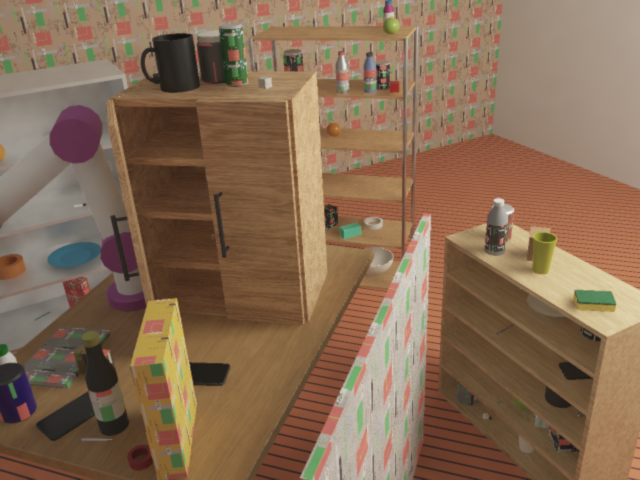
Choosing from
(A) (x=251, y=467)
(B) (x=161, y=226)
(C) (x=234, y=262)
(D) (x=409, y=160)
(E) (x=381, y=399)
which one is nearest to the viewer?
(A) (x=251, y=467)

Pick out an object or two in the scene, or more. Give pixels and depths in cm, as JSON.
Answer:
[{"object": "jar", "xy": [210, 57], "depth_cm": 146.5}, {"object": "bottle", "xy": [104, 388], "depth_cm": 124.4}]

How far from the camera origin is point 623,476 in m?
2.002

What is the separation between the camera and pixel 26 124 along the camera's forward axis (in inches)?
94.85

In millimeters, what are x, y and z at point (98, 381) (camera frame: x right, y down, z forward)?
(-430, 275, 1234)

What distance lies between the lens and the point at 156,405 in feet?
3.631

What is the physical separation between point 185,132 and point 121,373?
618 mm

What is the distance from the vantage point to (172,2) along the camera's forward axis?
349.2 centimetres

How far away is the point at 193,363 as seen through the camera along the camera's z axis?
147.9cm

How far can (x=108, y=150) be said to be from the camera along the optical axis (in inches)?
102.18

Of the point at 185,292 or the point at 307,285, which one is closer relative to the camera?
the point at 307,285

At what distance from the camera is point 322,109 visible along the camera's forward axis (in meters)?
4.210

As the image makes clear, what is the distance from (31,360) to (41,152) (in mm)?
494

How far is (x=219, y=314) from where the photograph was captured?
1.659 meters

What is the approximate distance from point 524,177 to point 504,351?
247.6cm

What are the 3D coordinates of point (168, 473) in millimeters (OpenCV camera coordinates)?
(-282, 435, 1185)

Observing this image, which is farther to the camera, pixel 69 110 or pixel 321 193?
pixel 321 193

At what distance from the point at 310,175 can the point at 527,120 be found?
3.551 metres
